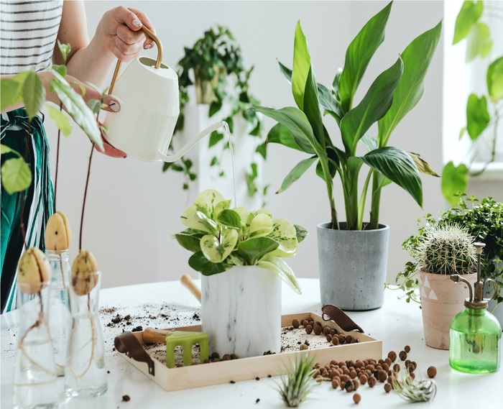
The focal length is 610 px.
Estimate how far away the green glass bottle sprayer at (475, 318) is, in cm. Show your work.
Edges: (476, 242), (474, 373)
Actual size ≈ 19.8 cm
Size in pixels = √((476 − 474)² + (373 − 242)²) = 131 px
Distance from the camera = focal length × actual size / size in pixels = 610 × 19.8 / 131 = 92.2 cm
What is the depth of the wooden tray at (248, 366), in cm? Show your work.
Edges: (133, 366), (381, 341)
Actual size ≈ 36.3 cm
Size in pixels = √((381 − 133)² + (366 − 341)²) = 249 px
Distance from the camera = focal length × actual size / size in pixels = 610 × 36.3 / 249 = 88.9 cm
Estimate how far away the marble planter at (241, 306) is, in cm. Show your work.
Edges: (241, 266), (241, 358)
Actual size ≈ 13.9 cm
Size in pixels = 358 − 266 = 92 px
Distance from the camera = focal length × actual size / size in pixels = 610 × 13.9 / 92 = 92.2 cm
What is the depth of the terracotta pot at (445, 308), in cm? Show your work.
Edges: (444, 274), (444, 350)
Actual size ≈ 12.9 cm
Size in pixels = 350 − 274 = 76 px
Distance from the camera = focal length × actual size / size in pixels = 610 × 12.9 / 76 = 103.5 cm
